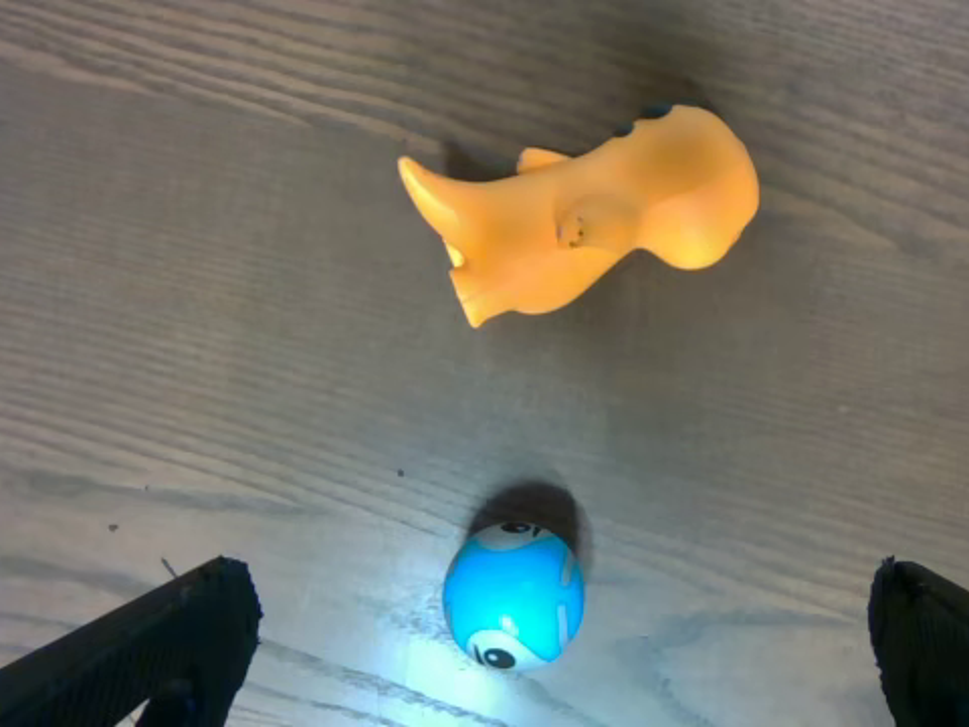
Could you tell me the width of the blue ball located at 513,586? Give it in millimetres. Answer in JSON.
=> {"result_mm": 56}
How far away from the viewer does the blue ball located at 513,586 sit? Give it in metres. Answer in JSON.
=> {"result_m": 0.252}
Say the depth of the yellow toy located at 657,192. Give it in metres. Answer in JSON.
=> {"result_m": 0.262}
